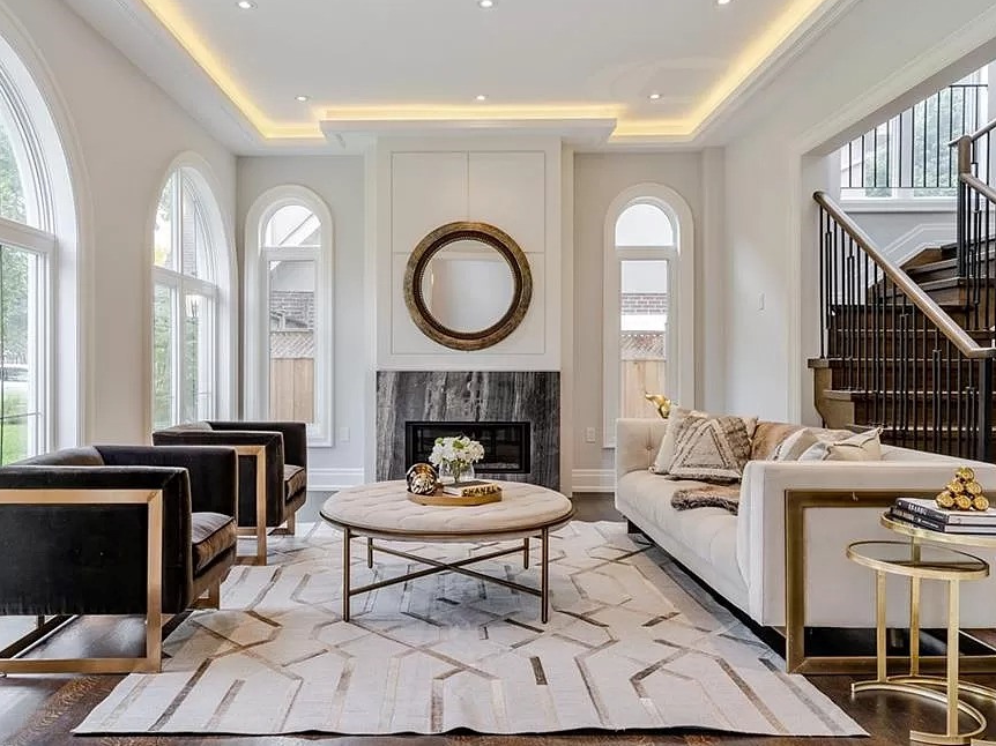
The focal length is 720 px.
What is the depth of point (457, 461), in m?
3.61
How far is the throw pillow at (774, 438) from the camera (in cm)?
410.9
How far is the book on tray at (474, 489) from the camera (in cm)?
344.9
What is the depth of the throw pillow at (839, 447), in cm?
293.2
